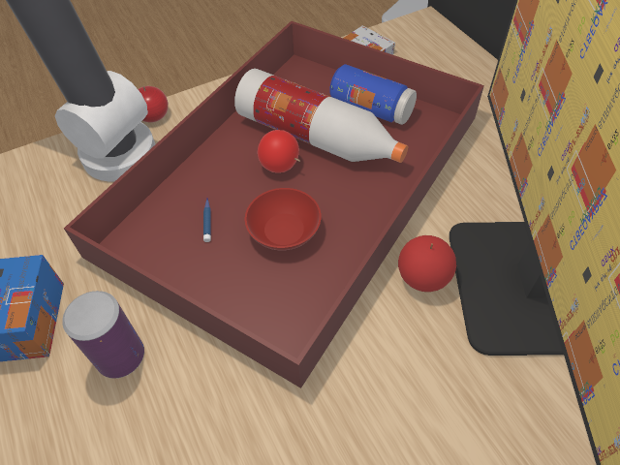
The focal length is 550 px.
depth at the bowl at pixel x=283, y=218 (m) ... 0.871
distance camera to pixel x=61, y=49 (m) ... 0.771
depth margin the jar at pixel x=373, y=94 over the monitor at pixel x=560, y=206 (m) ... 0.330
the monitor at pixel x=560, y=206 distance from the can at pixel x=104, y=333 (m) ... 0.549
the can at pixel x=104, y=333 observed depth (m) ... 0.634
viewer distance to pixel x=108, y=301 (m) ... 0.655
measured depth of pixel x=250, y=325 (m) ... 0.764
